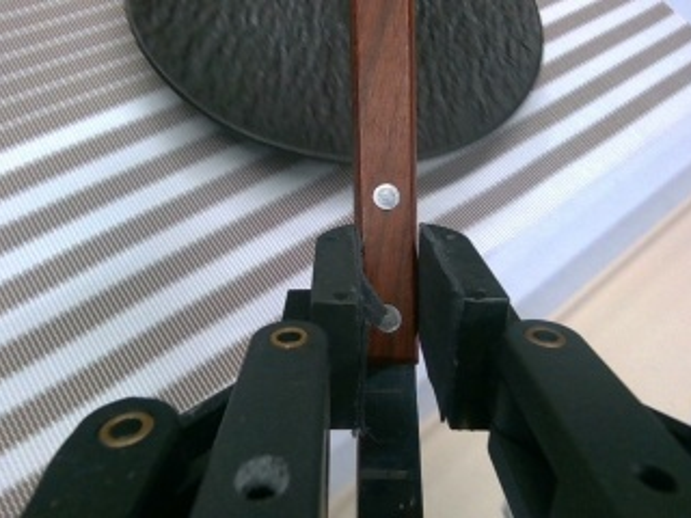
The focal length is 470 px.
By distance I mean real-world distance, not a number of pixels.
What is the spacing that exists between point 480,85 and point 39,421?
232 mm

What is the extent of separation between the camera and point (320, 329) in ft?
0.242

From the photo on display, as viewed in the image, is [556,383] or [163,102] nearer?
[556,383]

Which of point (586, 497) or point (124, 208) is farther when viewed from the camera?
point (124, 208)

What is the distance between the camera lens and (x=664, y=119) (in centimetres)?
26.6

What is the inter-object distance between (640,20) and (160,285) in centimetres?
33.2

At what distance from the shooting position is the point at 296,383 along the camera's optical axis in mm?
62

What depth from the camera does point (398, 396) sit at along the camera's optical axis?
0.093 metres

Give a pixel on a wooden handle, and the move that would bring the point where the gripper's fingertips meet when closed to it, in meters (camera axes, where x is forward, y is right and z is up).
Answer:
[383,162], offset (-0.012, -0.001, 0.022)

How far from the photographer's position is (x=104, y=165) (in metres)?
0.198

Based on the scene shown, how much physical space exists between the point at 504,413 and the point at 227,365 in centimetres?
12.2

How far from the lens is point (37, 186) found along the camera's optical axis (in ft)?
0.621

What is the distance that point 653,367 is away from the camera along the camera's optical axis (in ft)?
0.646

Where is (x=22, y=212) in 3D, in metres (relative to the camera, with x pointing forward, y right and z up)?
(0.184, -0.128, 0.018)

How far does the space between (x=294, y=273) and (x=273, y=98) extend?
0.081 metres

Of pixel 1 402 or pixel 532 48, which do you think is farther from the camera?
pixel 532 48

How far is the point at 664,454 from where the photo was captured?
51 millimetres

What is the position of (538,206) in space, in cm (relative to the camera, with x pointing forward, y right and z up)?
(22.6, 9.3, 2.5)
